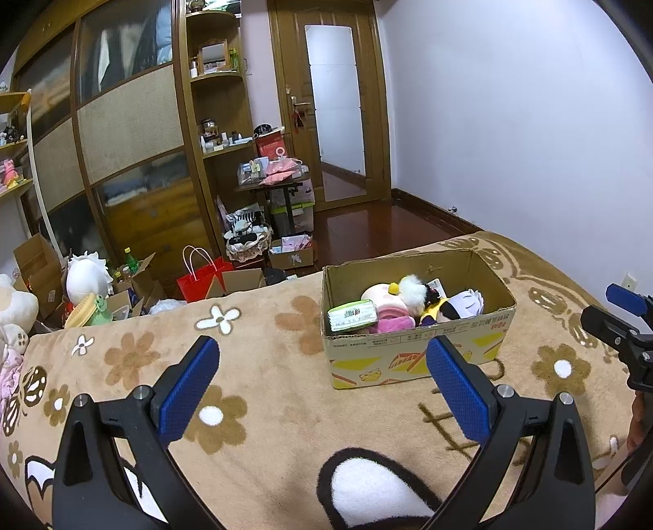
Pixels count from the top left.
measured depth of the white fluffy toy at (412, 289)	349 millimetres.
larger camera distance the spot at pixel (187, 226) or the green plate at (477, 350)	Not in view.
basket in view	Yes.
distance to the spot at pixel (367, 285) minus distance to the cardboard box at (416, 346)	128 millimetres.
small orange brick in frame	No.
